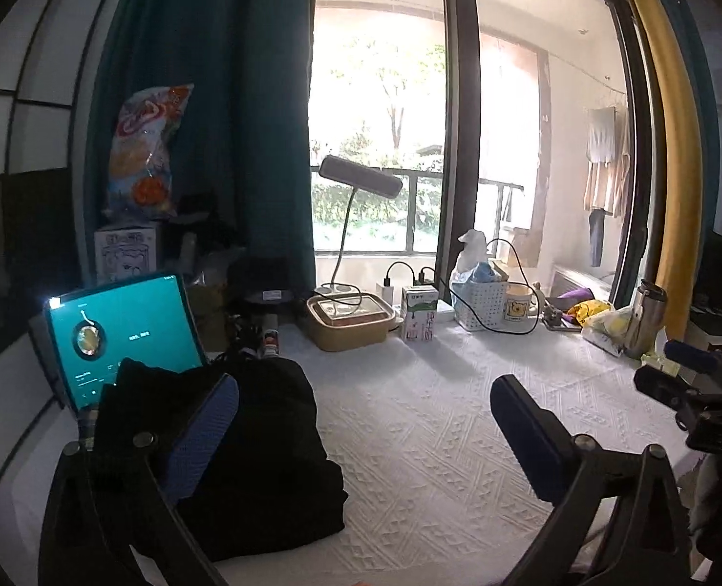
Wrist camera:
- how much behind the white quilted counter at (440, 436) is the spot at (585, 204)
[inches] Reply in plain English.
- The depth of the spot at (585, 204) exceeds that of the white quilted counter at (440, 436) by 48.6 inches.
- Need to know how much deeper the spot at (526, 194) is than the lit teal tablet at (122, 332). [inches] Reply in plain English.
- The depth of the spot at (526, 194) exceeds that of the lit teal tablet at (122, 332) by 69.6 inches.
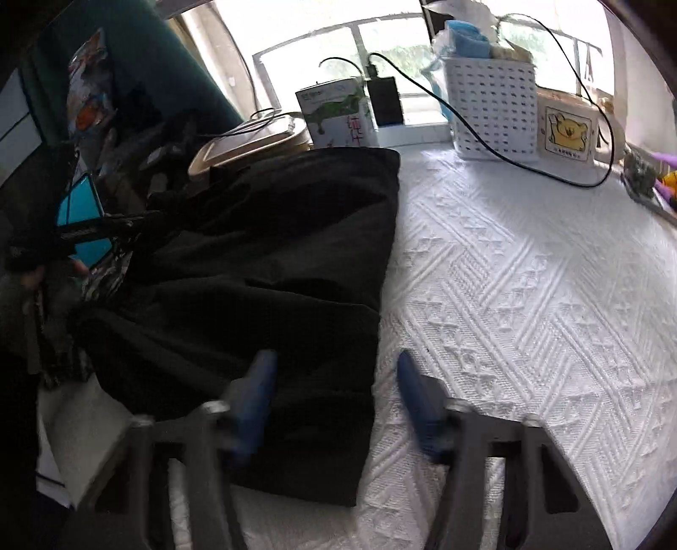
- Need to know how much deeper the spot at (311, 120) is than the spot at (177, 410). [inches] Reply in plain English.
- The depth of the spot at (311, 120) exceeds that of the spot at (177, 410) by 4.4 inches.
